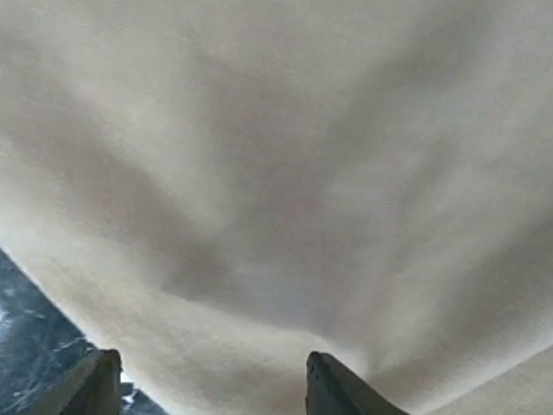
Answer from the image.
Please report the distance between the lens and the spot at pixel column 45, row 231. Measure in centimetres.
I'd say 14.7cm.
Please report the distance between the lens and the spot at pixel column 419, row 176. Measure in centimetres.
I'd say 15.2cm.
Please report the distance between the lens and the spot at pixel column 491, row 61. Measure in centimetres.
I'd say 14.2cm.
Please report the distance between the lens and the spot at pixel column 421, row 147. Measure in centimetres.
I'd say 15.0cm.
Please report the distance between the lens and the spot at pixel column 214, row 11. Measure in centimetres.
I'd say 13.6cm.
